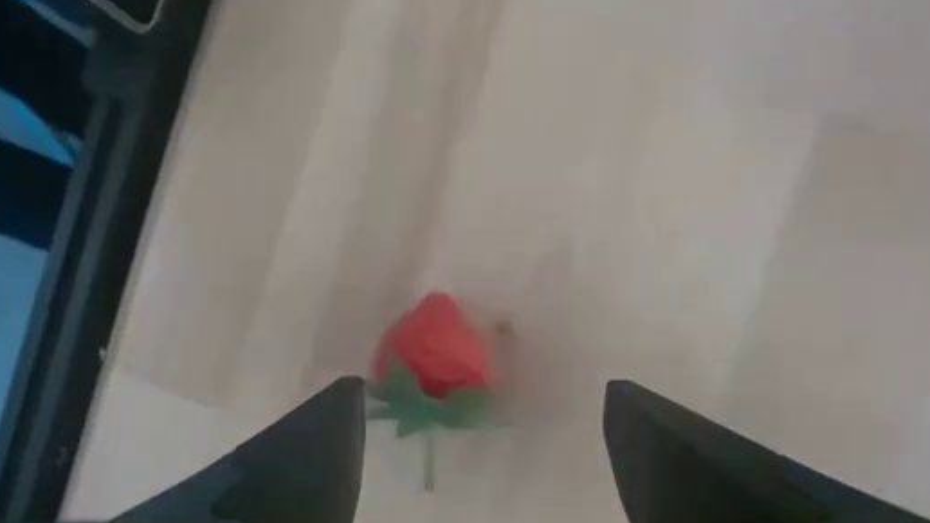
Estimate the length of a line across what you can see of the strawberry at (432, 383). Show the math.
Actual size ~ 3.9 cm
Edges: (390, 330), (467, 427)
Apparent size = sqrt((467 - 390)**2 + (427 - 330)**2) = 124 px
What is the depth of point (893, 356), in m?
0.161
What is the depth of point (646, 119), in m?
0.173
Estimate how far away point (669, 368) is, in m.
0.171
